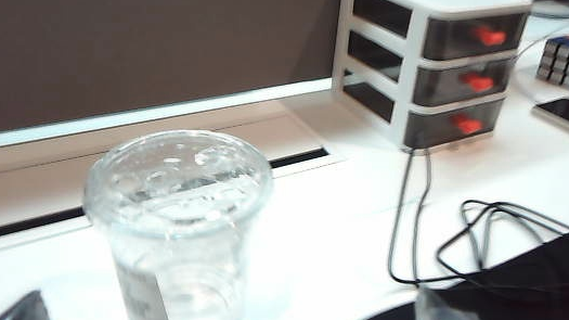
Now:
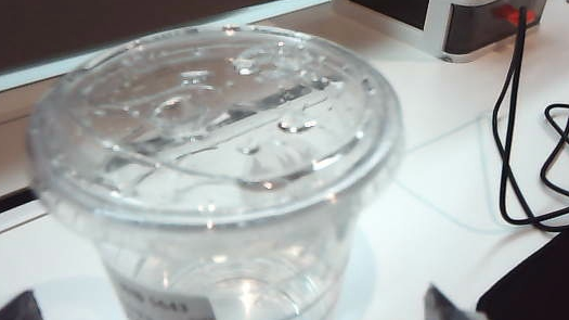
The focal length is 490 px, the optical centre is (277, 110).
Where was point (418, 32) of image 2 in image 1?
[387, 126]
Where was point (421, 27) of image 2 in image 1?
[389, 122]
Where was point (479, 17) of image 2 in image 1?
[430, 123]
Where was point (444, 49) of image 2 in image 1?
[404, 143]
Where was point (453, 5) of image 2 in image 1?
[410, 111]
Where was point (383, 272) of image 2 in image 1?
[296, 299]
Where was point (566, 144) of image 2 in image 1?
[467, 232]
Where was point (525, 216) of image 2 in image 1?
[411, 278]
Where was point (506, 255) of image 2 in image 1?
[385, 302]
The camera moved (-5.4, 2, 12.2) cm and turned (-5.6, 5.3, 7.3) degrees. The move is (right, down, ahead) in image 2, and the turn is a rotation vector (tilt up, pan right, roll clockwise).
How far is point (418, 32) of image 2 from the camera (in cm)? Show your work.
Same point in image 1: (387, 126)
Lens distortion: small
With the camera's turn undone = (387, 126) rotated by (5.6, -5.3, -7.3) degrees = (339, 67)
Shift in x = 339 - 418 = -79 px
Pixels from centre = 339 - 277 = 62 px
Depth = (focal length · move right - pixels from centre · move ahead) / shift = (490 · (-5.4) - 62 · 12.2) / (-79) = (-2646 - 756.4) / (-79) = -3402.4 / (-79) = 43.1 cm
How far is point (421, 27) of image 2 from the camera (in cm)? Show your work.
Same point in image 1: (389, 122)
Lens distortion: small
With the camera's turn undone = (389, 122) rotated by (5.6, -5.3, -7.3) degrees = (340, 63)
Shift in x = 340 - 421 = -81 px
Pixels from centre = 340 - 277 = 63 px
Depth = (focal length · move right - pixels from centre · move ahead) / shift = (490 · (-5.4) - 63 · 12.2) / (-81) = (-2646 - 768.6) / (-81) = -3414.6 / (-81) = 42.2 cm
